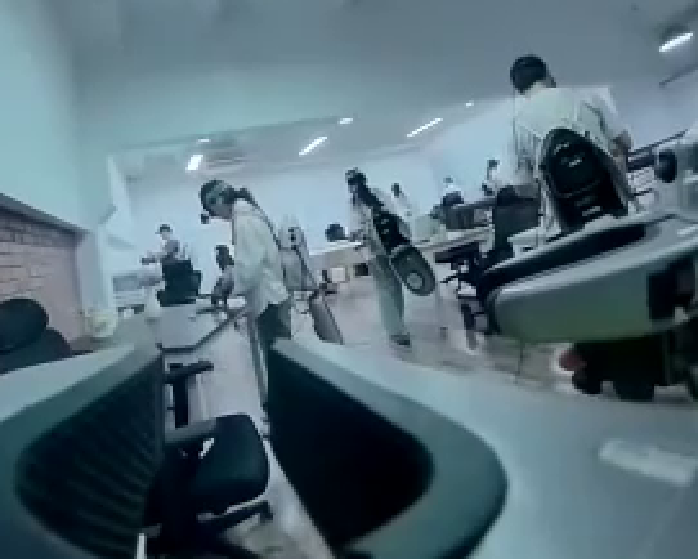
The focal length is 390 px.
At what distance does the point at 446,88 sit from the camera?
4007 millimetres

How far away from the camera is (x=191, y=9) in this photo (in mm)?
2534

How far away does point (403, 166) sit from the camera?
514.0cm

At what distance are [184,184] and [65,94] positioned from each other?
2.349m

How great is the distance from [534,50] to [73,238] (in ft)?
17.997

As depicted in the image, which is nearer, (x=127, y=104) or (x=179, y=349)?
(x=179, y=349)

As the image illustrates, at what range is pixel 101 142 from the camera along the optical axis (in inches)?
100.35

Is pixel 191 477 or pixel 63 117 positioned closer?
pixel 191 477

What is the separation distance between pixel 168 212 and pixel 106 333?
2.899 metres

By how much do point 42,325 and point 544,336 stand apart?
1501 mm

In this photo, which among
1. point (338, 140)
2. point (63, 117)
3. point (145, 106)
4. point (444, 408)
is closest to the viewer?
point (444, 408)

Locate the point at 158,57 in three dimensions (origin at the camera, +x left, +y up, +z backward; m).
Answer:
(1.566, 1.886, -2.681)

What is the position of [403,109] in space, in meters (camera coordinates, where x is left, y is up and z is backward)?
(-0.618, 1.656, -3.803)

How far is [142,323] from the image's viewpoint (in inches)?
80.19

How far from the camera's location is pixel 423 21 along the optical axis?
3.866 metres

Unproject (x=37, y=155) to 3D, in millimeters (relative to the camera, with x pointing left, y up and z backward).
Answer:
(1422, 509, -1345)

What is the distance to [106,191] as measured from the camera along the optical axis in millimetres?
2621

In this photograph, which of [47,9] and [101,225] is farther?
[101,225]

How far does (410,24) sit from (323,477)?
184.17 inches

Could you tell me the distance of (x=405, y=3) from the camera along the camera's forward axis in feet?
12.383

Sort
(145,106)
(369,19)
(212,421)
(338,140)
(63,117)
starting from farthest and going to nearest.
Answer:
(338,140)
(369,19)
(145,106)
(63,117)
(212,421)

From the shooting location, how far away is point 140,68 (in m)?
2.622

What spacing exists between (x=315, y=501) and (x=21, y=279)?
1907 mm
